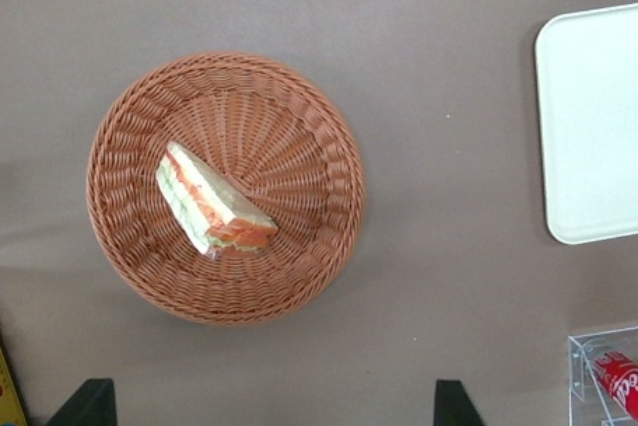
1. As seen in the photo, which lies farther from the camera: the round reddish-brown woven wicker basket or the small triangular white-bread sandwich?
The round reddish-brown woven wicker basket, by depth.
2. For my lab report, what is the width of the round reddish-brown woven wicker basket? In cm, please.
I'd estimate 29.2 cm.
